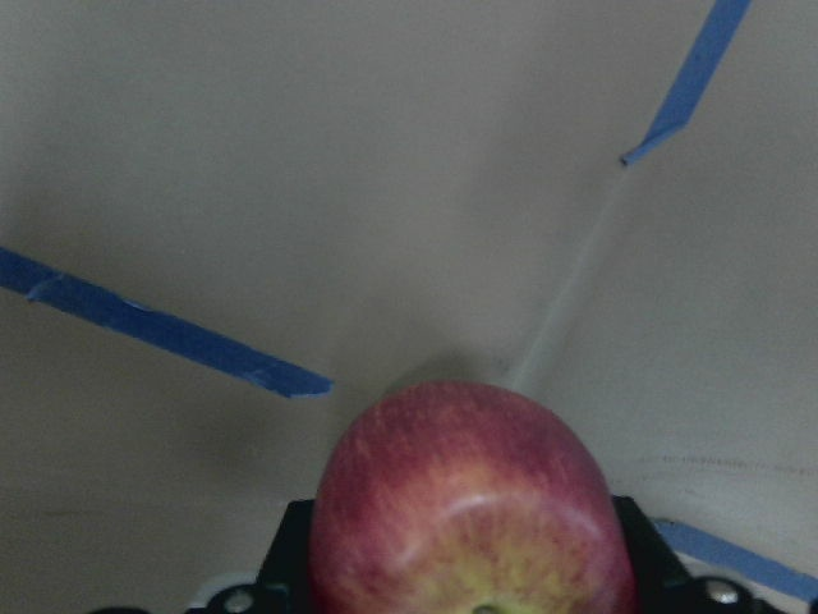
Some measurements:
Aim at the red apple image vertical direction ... Up
